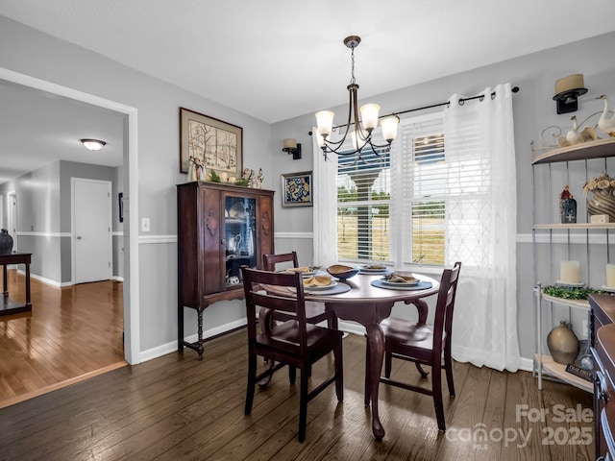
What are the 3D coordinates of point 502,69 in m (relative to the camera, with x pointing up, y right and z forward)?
(1.31, 1.58, 2.54)

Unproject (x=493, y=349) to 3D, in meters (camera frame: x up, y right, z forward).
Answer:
(-0.94, 1.47, 2.47)

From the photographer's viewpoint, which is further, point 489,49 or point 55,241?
point 55,241

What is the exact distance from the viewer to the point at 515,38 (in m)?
2.24

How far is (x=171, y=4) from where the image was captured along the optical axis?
73.1 inches

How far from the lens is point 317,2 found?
6.06 ft

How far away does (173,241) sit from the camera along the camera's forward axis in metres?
2.89

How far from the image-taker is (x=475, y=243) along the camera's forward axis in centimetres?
258

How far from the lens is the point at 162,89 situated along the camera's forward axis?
2.81m

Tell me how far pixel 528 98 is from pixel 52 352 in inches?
179

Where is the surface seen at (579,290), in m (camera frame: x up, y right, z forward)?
(-0.40, 1.82, 2.08)

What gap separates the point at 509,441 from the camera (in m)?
1.63

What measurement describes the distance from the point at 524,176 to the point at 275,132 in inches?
107

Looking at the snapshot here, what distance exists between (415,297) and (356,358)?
1.31m

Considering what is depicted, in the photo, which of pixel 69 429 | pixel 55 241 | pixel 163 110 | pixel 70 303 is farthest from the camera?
pixel 55 241

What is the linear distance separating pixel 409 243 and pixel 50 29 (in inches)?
126

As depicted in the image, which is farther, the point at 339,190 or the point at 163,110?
the point at 339,190

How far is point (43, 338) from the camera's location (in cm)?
314

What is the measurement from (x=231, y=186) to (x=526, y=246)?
2.56m

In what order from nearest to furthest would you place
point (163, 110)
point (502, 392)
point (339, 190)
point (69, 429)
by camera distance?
1. point (69, 429)
2. point (502, 392)
3. point (163, 110)
4. point (339, 190)

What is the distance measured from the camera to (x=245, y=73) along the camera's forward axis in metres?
2.71

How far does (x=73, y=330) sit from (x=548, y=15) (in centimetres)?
494

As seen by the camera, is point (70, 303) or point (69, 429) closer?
point (69, 429)
